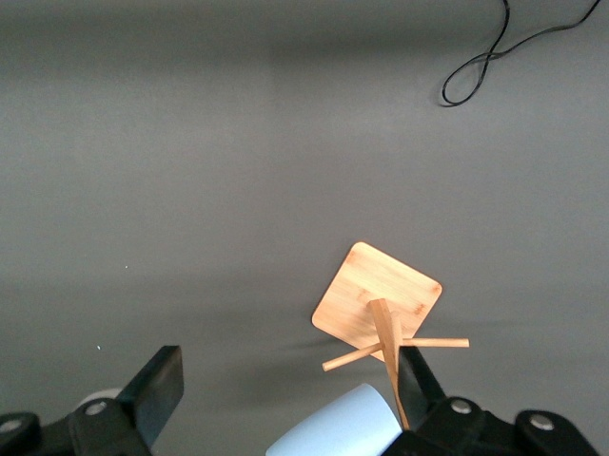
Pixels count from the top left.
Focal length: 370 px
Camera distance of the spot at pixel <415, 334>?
about 61.2 cm
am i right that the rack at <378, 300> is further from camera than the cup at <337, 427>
yes
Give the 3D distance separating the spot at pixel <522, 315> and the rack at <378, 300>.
about 24.2 cm
